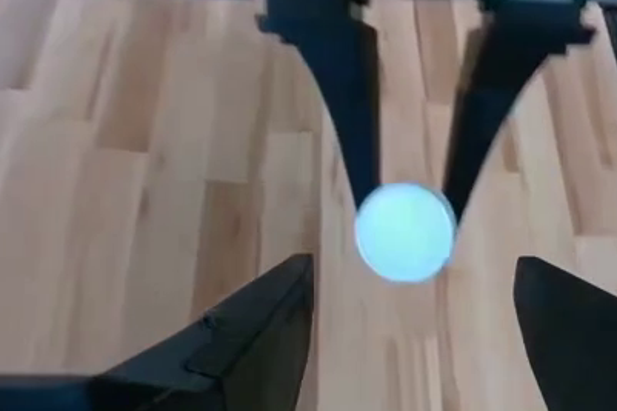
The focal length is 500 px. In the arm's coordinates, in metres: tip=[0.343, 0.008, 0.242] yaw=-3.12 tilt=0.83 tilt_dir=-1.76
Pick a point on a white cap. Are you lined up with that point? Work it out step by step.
White cap: at (406, 233)
Where the gripper would land, going straight down: (313, 387)
Offset right in the picture ≈ -0.001 m
Offset up in the picture ≈ 0.015 m
Picture right, in the arm's axes = (cos(yaw), sin(yaw)) = (cos(-3.12), sin(-3.12)) = (-1.000, -0.022)
Picture up, in the arm's axes = (-sin(yaw), cos(yaw)) = (0.022, -1.000)
Move = offset right × picture right + offset up × picture up = -0.001 × (-1.000, -0.022) + 0.015 × (0.022, -1.000) = (0.001, -0.015) m
New position = tip + move = (0.343, 0.008) + (0.001, -0.015) = (0.344, -0.007) m
Distance to move = √(0.001² + (-0.015)²) = 0.015 m
Lined up (within 0.02 m)? 0.015 < 0.02, so yes
